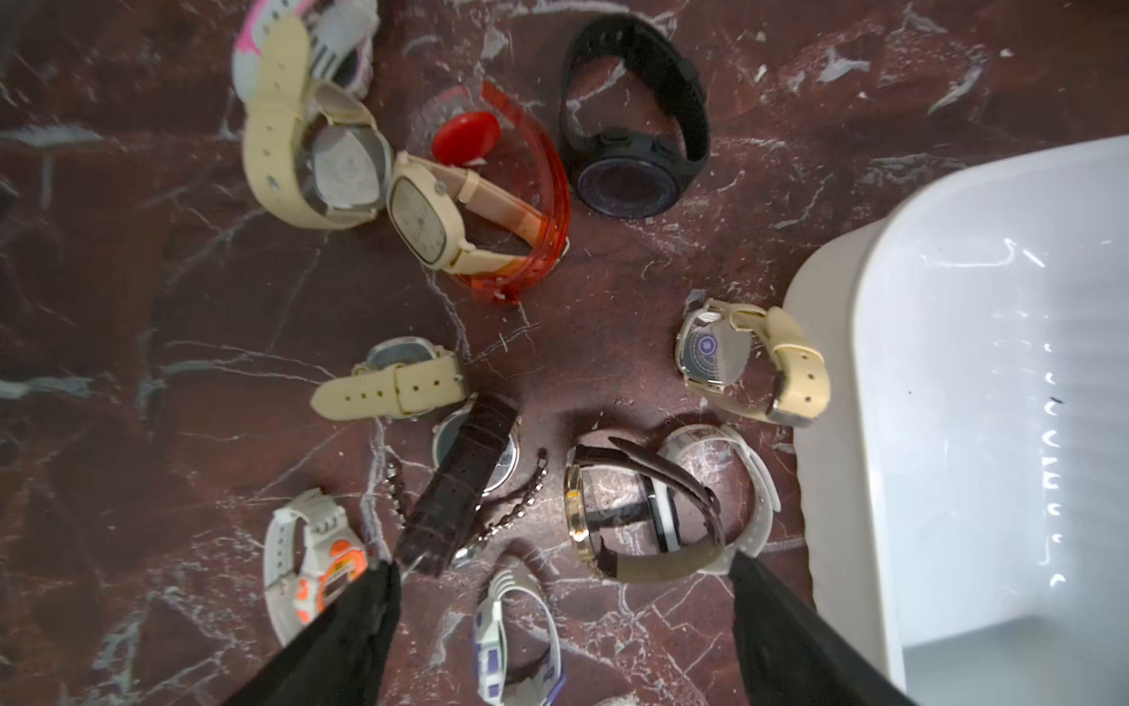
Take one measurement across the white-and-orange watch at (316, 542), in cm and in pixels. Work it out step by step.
Physical size ≈ 4.8 cm
Edge pixels: (264, 592), (345, 516)
Apparent size = √((345 - 264)² + (592 - 516)²) = 111 px
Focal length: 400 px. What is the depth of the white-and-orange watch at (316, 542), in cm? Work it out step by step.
Distance from the camera = focal length × physical size / apparent size = 400 × 4.8 / 111 = 17.3 cm
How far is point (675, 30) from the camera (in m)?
0.183
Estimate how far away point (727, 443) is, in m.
0.201
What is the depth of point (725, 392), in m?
0.198
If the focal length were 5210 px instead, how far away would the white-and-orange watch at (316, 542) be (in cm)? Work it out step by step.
Distance from the camera = focal length × physical size / apparent size = 5210 × 4.8 / 111 = 225.3 cm
